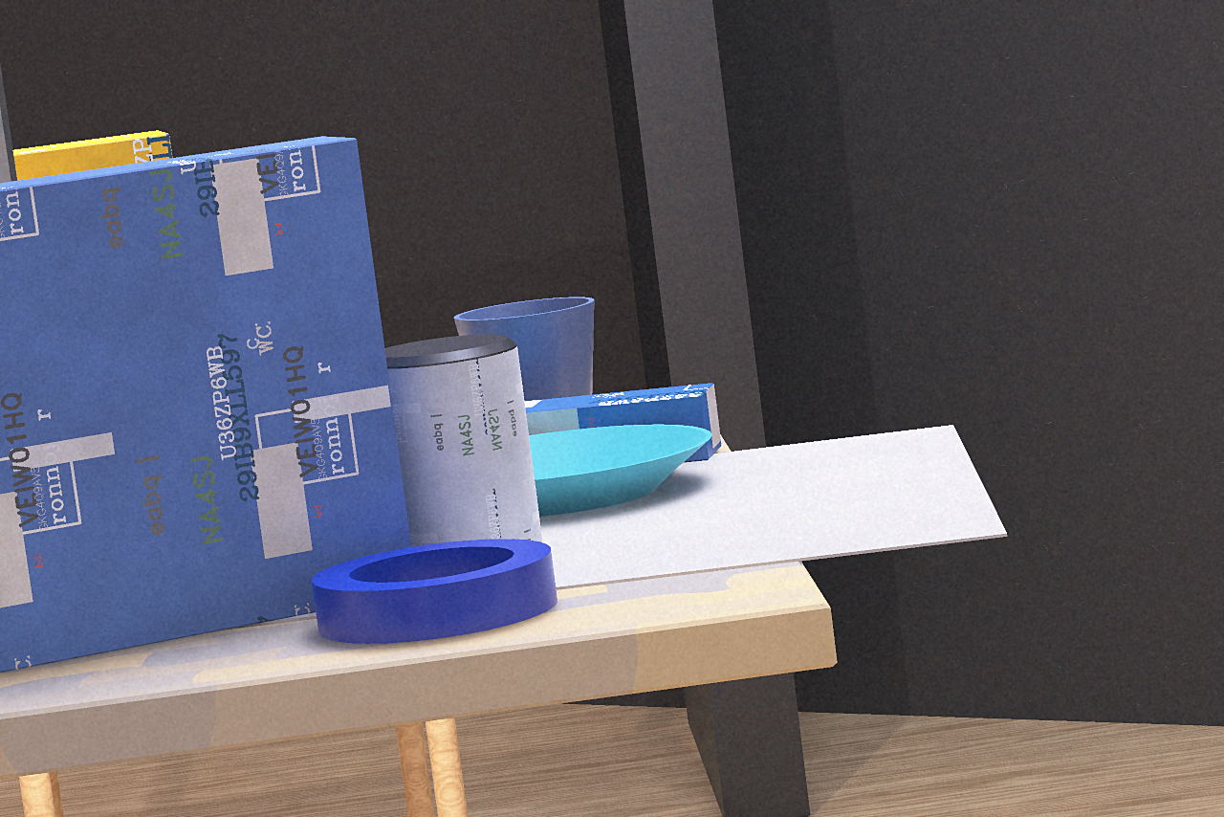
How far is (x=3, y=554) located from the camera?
167.5 centimetres

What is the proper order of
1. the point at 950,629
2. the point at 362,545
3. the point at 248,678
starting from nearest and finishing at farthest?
the point at 248,678 → the point at 362,545 → the point at 950,629

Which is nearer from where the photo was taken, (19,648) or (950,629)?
(19,648)

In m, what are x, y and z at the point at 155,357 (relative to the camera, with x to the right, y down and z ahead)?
(-0.210, -0.024, 1.693)

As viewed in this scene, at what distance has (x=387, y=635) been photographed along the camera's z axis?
163.4cm

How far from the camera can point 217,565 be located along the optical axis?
5.615ft

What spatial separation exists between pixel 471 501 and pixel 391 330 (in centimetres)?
359.8

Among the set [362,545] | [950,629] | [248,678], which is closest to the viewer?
[248,678]

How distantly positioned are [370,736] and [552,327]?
124.42 inches

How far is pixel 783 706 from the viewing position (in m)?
4.449

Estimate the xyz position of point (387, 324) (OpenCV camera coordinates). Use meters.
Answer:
(-0.326, -0.122, 5.347)

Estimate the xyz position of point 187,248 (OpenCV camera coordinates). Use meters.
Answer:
(-0.195, -0.074, 1.694)

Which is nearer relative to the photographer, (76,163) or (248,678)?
(248,678)

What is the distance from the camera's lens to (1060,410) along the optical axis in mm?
4718

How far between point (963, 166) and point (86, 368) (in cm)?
314.5

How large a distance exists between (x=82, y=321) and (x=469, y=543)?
0.208 meters

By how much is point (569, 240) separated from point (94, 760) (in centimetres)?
355.5

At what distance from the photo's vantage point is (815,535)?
176.8 cm

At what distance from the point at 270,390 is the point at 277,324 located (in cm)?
3.1

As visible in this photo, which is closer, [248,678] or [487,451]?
[248,678]

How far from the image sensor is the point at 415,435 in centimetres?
175.7

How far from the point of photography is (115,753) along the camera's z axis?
62.85 inches

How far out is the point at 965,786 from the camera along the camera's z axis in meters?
4.524
